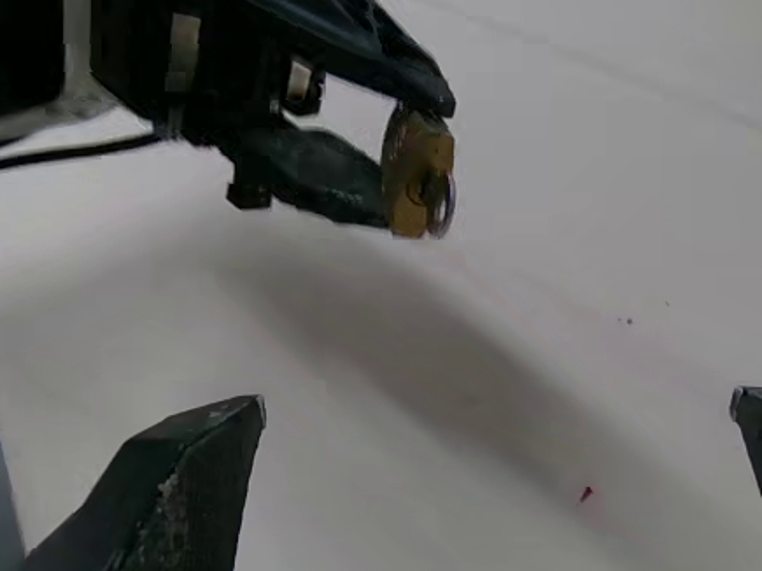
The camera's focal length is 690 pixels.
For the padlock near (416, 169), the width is 1.6 centimeters.
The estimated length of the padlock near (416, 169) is 2.9 centimeters.
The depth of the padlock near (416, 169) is 15.5 centimeters.
